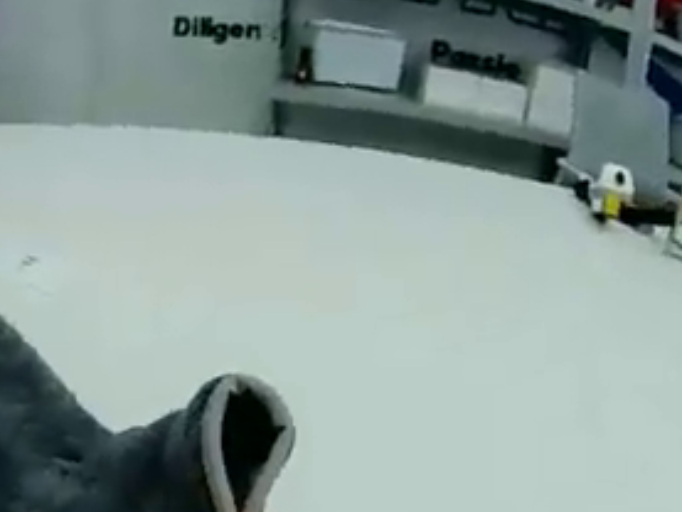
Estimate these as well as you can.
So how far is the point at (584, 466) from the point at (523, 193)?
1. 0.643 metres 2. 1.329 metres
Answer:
1
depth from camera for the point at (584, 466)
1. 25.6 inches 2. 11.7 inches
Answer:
2
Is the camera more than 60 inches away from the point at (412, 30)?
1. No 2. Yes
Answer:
2
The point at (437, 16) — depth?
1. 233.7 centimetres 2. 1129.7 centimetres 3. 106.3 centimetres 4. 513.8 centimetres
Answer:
1
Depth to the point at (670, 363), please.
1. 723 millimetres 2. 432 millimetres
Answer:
2
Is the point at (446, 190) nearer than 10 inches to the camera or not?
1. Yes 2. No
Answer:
2
